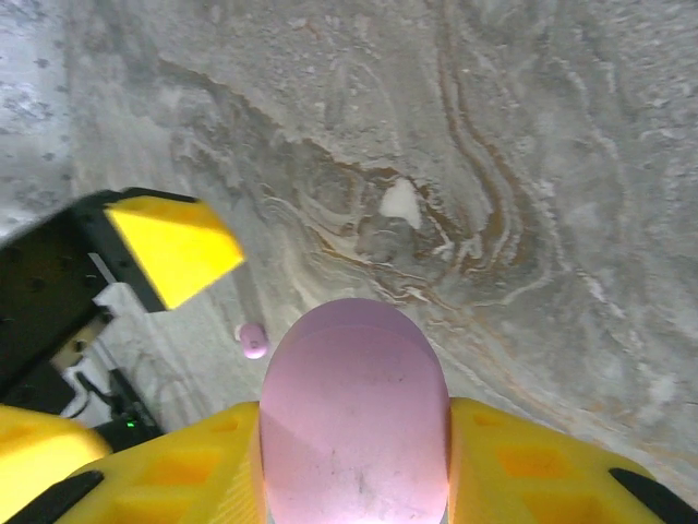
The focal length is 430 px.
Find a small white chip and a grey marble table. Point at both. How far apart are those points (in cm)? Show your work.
Small white chip: at (400, 201), depth ~ 17.4 cm
Grey marble table: at (567, 164), depth ~ 12.7 cm
Difference across the image ~ 4.5 cm
Depth difference = 17.4 - 12.7 = 4.7 cm
Distance = sqrt(difference across the image**2 + depth difference**2) = sqrt(4.5**2 + 4.7**2) = 6.5 cm
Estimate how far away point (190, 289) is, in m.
0.204
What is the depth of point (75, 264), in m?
0.195
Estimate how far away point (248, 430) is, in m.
0.077
